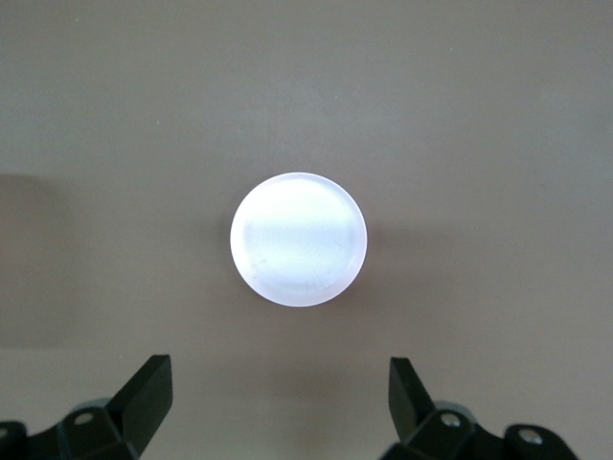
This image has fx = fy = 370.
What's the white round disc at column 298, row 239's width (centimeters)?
18.6 centimetres.
